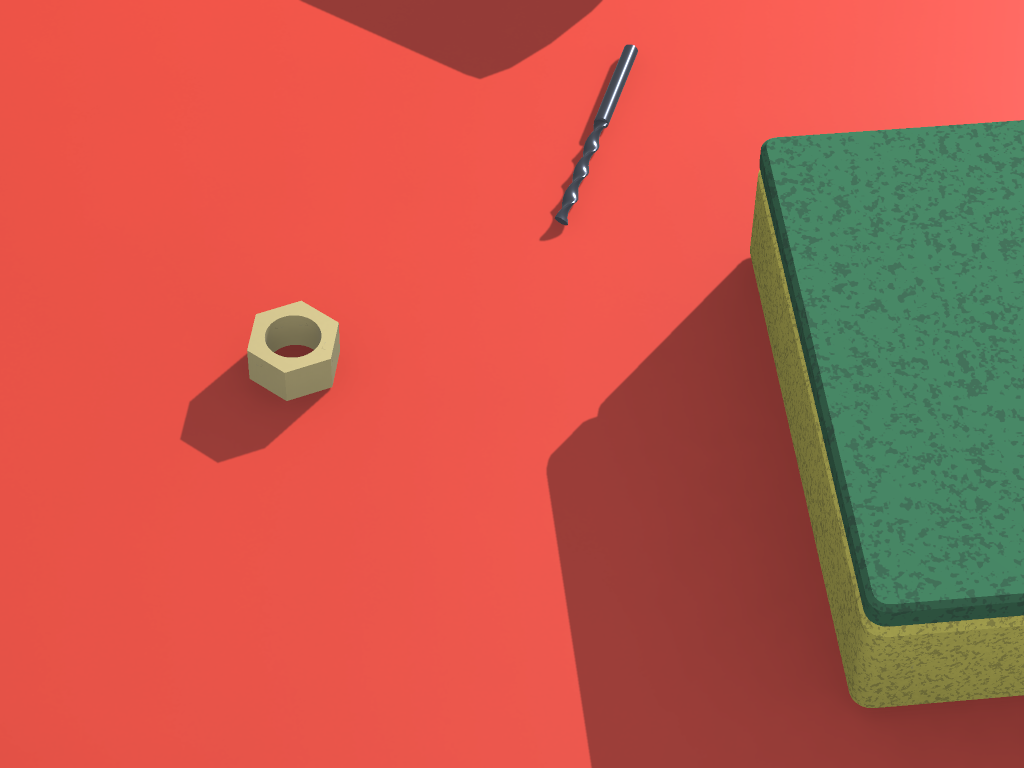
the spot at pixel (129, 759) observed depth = 50.2 cm
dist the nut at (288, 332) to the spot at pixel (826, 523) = 11.3 cm
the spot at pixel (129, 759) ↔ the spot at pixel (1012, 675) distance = 15.3 cm
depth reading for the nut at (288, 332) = 56.1 cm
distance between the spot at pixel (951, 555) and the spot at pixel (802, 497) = 5.2 cm
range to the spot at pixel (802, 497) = 54.1 cm
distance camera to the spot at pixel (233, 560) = 53.0 cm
